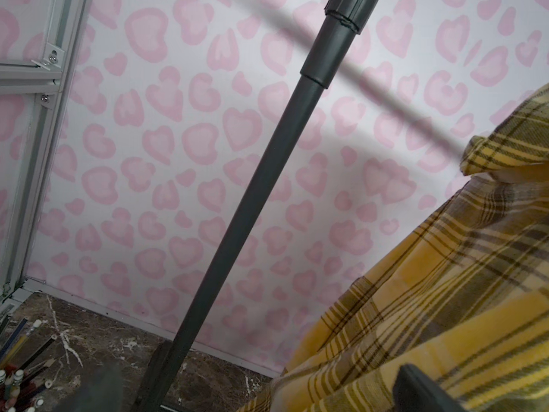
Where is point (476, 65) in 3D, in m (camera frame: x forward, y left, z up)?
(0.535, -0.351, 0.230)

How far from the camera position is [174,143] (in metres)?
0.52

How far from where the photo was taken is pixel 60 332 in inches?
19.86

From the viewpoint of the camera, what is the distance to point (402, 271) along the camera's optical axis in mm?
384

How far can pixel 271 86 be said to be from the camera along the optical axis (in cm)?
50.8

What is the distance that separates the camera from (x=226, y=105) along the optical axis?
20.04 inches

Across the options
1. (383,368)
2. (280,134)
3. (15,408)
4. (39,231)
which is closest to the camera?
(383,368)

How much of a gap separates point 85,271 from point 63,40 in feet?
1.34

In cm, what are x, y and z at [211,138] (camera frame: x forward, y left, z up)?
(52.5, 11.7, 11.4)

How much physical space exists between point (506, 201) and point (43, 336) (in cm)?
69.8

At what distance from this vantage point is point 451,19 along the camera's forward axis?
50.6 cm

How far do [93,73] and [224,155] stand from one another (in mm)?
247

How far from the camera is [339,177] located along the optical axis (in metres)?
0.58

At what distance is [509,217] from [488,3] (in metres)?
0.42

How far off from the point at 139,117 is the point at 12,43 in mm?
180

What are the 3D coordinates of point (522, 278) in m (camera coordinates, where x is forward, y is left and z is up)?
(0.188, -0.153, -0.042)

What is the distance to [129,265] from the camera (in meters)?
0.59

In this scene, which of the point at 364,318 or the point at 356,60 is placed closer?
the point at 364,318

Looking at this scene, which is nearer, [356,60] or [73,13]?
[73,13]

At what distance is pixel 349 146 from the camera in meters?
0.56

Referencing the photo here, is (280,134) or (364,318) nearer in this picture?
(280,134)

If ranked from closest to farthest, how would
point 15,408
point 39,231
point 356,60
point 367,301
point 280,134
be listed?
1. point 280,134
2. point 15,408
3. point 367,301
4. point 356,60
5. point 39,231

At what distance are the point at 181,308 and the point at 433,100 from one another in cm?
64.6
